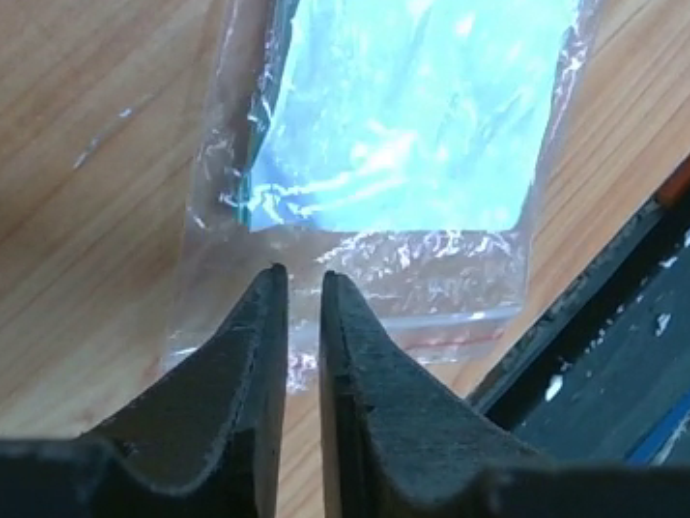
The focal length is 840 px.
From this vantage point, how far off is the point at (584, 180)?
around 200 millimeters

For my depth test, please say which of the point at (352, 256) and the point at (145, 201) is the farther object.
the point at (352, 256)

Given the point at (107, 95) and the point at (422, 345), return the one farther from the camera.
the point at (422, 345)

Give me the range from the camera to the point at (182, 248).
around 144 millimeters

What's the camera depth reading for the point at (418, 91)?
around 149 millimeters

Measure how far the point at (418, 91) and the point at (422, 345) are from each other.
around 64 millimeters

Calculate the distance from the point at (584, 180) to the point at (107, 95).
around 120 millimeters

